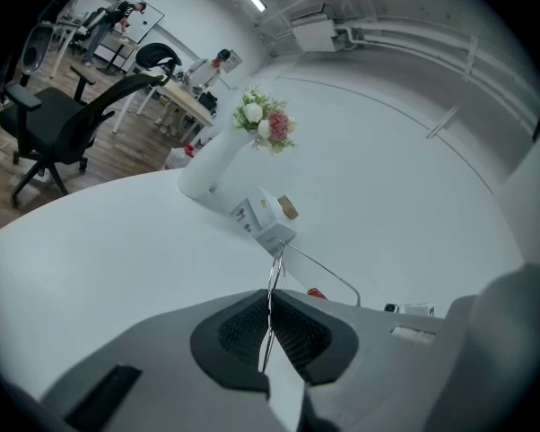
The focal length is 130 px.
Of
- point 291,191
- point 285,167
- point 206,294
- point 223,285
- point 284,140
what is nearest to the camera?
point 206,294

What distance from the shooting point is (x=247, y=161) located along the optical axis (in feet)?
4.857

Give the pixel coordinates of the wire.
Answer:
[278,260]

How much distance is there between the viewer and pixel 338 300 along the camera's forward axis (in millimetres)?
651

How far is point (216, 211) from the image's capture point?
437 millimetres

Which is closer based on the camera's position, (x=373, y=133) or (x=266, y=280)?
(x=266, y=280)

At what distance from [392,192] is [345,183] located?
0.307 m

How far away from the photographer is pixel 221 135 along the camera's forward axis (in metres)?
0.302

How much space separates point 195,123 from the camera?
2.293 meters

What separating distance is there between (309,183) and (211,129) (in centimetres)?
287.7

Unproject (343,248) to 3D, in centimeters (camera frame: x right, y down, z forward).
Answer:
(43.4, 19.3, 73.4)

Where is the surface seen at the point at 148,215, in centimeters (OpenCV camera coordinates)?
(-24.5, -0.3, 22.0)

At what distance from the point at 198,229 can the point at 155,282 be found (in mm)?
170

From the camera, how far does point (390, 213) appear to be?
642 mm

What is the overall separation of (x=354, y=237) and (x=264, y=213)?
1.803 feet

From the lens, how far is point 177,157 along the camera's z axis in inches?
43.17

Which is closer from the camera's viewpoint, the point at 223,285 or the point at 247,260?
the point at 223,285

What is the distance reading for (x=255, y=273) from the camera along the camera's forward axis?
1.290 ft
